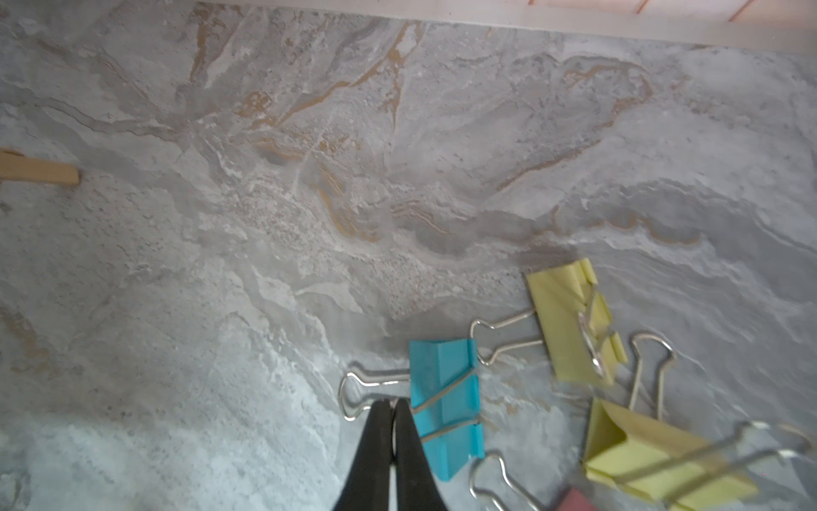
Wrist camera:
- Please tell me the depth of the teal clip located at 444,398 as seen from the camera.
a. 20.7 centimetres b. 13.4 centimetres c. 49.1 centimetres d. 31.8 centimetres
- b. 13.4 centimetres
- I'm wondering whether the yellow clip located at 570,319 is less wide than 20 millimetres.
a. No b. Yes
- a. No
